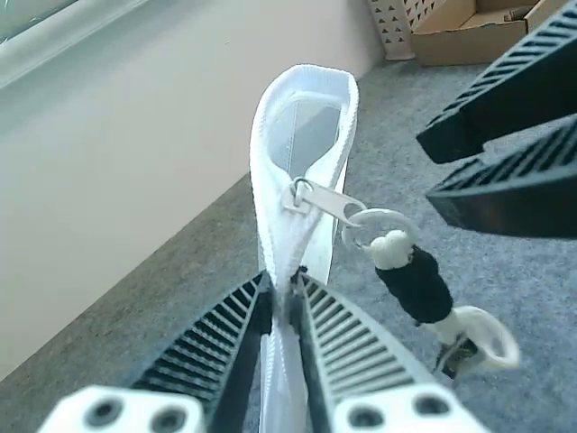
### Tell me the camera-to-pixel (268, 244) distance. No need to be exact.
It's about 15 centimeters away.

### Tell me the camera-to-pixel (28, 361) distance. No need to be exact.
Maybe 46 centimeters.

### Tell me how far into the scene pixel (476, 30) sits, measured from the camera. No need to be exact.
The depth is 53 centimeters.

